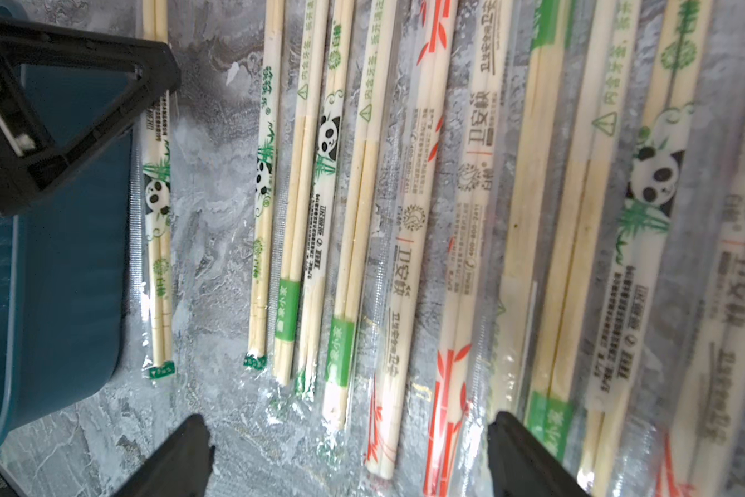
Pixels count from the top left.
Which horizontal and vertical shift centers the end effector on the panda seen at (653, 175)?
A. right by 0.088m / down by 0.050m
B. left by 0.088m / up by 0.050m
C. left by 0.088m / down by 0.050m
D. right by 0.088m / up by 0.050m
D. right by 0.088m / up by 0.050m
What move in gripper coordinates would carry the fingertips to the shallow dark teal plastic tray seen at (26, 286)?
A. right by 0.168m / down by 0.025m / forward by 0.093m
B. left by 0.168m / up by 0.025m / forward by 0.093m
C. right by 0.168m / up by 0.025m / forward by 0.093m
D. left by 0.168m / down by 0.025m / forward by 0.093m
D. left by 0.168m / down by 0.025m / forward by 0.093m
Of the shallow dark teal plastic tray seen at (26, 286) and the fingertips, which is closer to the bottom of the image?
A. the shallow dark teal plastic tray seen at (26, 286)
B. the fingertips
B. the fingertips
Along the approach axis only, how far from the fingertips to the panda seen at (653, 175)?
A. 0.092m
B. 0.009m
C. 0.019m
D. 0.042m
D. 0.042m
